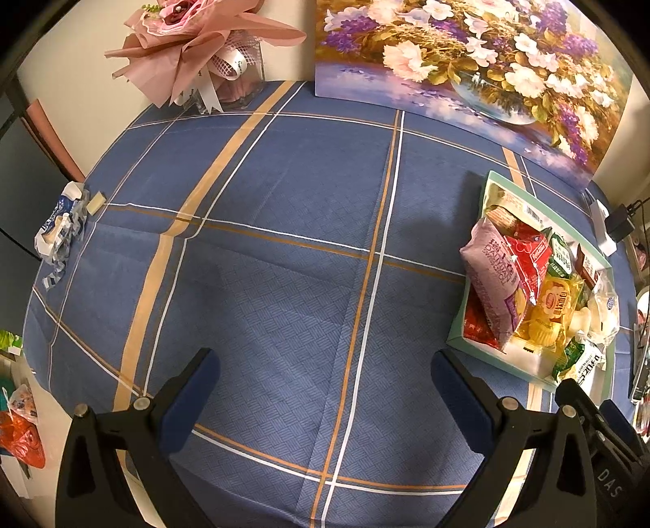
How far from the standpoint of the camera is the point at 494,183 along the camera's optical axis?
0.789 ft

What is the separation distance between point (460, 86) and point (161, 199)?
0.486 meters

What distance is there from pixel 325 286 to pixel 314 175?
0.142m

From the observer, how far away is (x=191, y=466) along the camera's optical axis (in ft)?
0.517

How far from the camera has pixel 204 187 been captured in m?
0.281

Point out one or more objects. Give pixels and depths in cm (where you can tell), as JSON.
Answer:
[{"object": "crumpled wrapper", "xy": [61, 228]}, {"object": "pink bouquet", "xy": [199, 49]}, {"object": "tray", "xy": [484, 195], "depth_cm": 23.1}, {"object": "pink pack", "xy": [492, 280], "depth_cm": 16.1}]

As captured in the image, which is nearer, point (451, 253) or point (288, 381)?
point (288, 381)

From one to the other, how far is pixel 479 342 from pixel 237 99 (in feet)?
1.692

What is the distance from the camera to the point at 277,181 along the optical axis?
278mm

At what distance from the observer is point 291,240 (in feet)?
0.806

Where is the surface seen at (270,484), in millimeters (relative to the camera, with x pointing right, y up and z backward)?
(-46, -177, -156)

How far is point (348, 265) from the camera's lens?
234 millimetres

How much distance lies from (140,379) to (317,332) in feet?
0.634

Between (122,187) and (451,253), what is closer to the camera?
(451,253)

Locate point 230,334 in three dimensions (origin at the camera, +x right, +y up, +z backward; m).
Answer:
(-0.084, -0.050, -0.210)

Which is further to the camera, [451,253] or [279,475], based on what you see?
[451,253]

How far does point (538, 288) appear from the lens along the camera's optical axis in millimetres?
171

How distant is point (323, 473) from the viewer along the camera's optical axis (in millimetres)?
161
